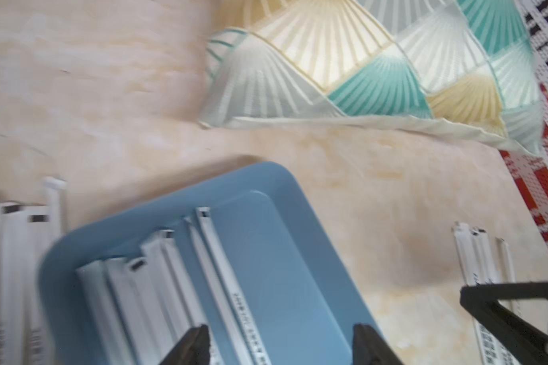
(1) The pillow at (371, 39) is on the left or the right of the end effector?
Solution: right
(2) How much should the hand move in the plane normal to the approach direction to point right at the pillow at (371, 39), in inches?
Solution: 2.9 right, then 3.6 up
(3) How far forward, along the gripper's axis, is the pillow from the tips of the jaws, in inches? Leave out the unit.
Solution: 7.0
